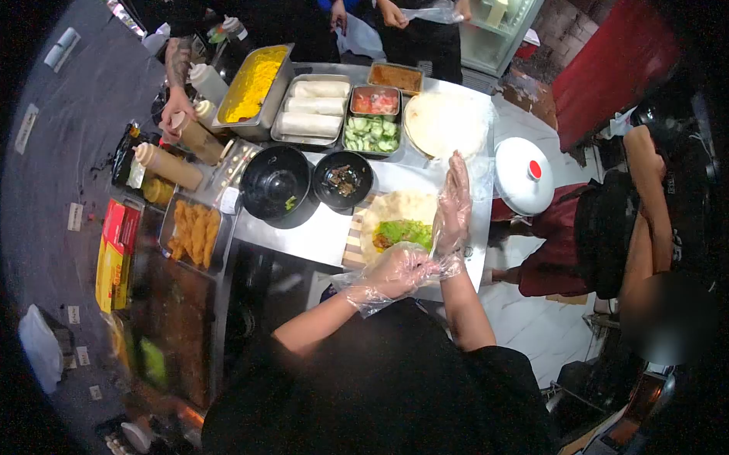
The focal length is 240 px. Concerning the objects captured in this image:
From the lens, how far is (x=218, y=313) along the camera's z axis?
0.576 meters

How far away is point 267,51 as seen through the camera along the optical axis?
54.2 cm

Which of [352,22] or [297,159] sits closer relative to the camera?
[297,159]

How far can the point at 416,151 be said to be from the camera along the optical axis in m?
0.611

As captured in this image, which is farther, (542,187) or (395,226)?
(542,187)

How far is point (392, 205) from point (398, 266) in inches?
11.01

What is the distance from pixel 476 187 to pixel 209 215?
2.429ft

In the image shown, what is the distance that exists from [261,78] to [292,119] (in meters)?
0.239

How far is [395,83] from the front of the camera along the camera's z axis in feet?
2.034

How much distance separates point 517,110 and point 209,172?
216.9cm

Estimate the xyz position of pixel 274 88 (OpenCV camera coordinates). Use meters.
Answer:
(-0.243, -0.372, 0.520)

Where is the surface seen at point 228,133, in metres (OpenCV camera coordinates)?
(-0.397, -0.271, 0.567)

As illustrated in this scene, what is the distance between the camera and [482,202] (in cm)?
58.8

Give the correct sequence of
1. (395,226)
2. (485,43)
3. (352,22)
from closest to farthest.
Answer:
(395,226) → (352,22) → (485,43)

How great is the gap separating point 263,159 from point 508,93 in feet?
6.634

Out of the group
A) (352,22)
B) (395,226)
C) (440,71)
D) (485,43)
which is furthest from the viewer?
(485,43)

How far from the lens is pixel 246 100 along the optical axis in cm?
59.0

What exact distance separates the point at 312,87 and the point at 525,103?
1911mm

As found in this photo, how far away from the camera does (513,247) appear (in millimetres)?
1288

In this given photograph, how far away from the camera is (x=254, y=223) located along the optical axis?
610mm

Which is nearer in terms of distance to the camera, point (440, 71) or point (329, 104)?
point (329, 104)

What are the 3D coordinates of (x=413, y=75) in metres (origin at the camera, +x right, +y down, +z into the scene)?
(0.155, -0.476, 0.619)

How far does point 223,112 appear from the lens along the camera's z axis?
0.524 m
